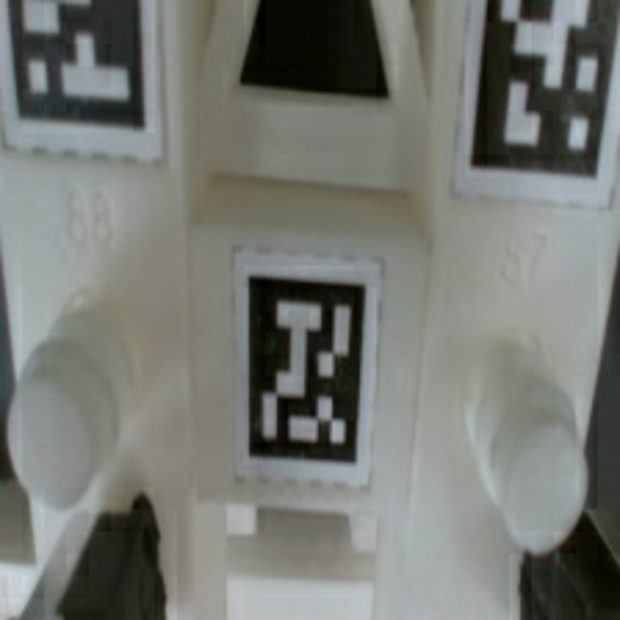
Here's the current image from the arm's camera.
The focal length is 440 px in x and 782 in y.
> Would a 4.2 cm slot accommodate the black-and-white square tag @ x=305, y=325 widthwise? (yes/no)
Yes.
